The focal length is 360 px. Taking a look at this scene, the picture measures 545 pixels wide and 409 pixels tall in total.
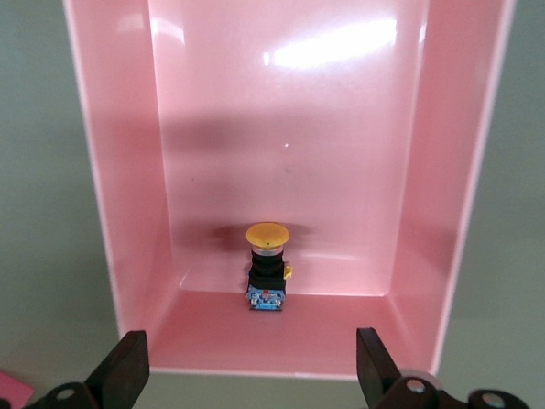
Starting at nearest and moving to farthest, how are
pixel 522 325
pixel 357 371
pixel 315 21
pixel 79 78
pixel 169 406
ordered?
pixel 357 371 → pixel 79 78 → pixel 315 21 → pixel 522 325 → pixel 169 406

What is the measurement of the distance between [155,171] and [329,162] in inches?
6.26

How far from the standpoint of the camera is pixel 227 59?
298mm

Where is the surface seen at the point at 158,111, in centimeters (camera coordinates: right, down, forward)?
(-10.2, -8.4, 31.9)

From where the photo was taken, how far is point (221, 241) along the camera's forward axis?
1.171 ft

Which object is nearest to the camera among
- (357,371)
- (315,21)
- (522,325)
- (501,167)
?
(357,371)

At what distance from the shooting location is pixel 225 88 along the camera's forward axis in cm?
30.6

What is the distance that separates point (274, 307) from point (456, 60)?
0.26 metres

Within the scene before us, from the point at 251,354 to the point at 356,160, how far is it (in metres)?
0.19

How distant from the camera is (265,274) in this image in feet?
1.10

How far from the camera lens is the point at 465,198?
8.87 inches

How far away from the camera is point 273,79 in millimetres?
301

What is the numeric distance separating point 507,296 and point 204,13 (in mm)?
394

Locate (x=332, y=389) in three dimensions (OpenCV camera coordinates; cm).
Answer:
(7.1, 21.6, 41.1)

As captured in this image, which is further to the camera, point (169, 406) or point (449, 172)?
point (169, 406)

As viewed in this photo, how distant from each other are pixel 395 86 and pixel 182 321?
0.28m

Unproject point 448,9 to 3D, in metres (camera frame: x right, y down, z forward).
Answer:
(0.123, -0.136, 0.244)

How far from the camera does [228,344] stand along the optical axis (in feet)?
1.01

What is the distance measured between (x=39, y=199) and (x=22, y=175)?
0.03m

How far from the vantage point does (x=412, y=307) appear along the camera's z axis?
30.1cm

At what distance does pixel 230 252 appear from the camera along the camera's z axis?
360 millimetres

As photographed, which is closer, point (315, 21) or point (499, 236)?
point (315, 21)

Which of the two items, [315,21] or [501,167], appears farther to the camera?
[501,167]
